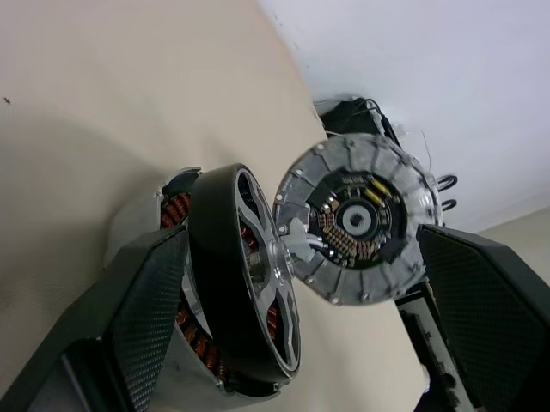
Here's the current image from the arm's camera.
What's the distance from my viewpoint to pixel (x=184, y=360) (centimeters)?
I'd say 9.8 cm.
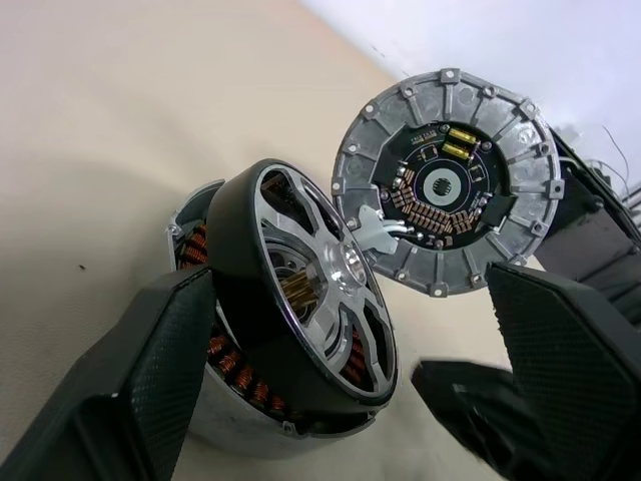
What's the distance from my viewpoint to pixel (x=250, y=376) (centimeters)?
I'd say 9.7 cm.
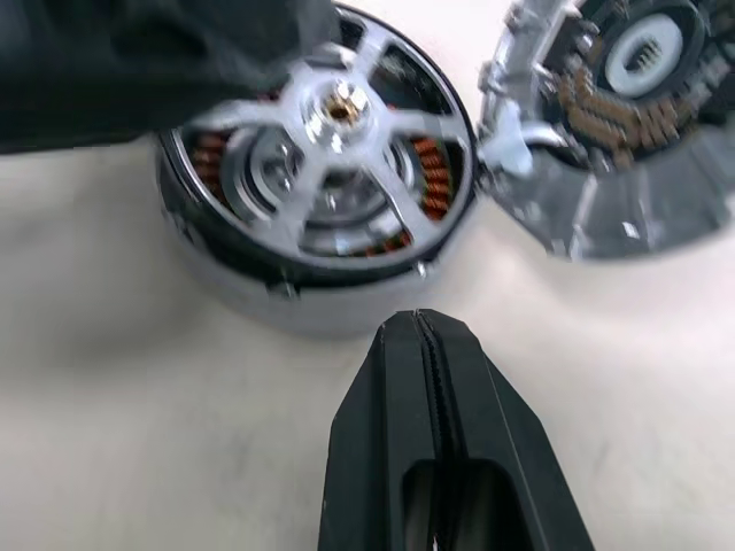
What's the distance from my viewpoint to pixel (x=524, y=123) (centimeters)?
I'd say 12.0 cm.
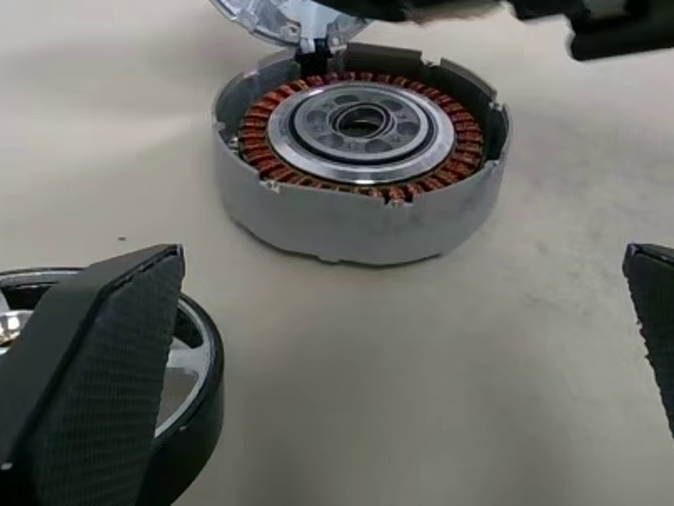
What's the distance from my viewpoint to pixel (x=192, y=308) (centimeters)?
I'd say 15.7 cm.
